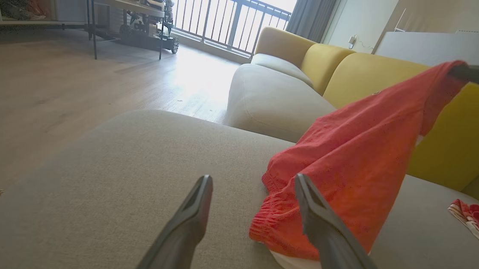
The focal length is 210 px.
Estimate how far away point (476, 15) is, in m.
1.07
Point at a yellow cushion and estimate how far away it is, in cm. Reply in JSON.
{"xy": [325, 56], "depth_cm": 182.2}
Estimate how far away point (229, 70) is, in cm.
261.2
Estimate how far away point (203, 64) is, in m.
2.50
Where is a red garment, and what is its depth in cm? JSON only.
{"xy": [352, 151], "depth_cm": 22.8}
